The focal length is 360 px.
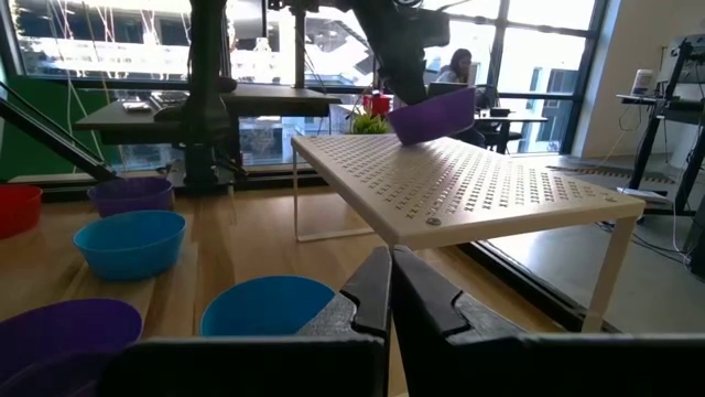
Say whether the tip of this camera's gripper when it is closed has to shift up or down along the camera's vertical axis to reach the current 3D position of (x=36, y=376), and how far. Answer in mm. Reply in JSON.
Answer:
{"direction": "down", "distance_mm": 119}

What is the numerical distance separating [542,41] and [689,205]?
7.340ft

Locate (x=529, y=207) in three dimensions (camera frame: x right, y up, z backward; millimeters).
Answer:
(126, -5, -263)

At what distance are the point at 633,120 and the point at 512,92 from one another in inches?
60.78

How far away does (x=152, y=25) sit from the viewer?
2869 mm

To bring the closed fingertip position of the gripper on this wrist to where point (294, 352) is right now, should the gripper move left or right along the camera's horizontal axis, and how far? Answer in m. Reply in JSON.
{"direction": "left", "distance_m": 0.017}

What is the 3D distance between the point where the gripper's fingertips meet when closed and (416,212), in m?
0.14

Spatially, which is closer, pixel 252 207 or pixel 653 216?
pixel 252 207

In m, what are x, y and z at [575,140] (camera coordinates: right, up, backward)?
(2.723, 0.760, -4.464)

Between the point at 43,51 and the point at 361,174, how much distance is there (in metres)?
3.67

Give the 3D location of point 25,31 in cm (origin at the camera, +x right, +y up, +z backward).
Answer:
(-254.4, 129.2, -270.5)

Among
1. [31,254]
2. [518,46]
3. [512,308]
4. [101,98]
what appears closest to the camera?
[512,308]

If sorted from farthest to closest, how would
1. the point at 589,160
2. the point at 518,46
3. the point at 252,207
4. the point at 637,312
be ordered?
the point at 589,160, the point at 518,46, the point at 637,312, the point at 252,207

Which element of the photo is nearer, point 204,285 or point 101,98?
point 204,285

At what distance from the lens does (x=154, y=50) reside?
115.31 inches

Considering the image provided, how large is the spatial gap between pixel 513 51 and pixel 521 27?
10.01 inches

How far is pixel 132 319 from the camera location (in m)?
0.29

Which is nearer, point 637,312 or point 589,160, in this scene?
point 637,312

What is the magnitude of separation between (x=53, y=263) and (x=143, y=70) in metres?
3.13

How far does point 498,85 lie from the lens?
4.08m

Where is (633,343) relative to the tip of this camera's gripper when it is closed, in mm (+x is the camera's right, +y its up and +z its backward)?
(16, 5, 75)

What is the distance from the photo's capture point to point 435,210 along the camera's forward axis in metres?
0.25

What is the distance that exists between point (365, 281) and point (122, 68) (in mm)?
3636

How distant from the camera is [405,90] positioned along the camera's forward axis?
1.594 feet

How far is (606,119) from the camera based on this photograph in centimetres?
426.3

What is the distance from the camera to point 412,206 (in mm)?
251

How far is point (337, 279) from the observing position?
440mm
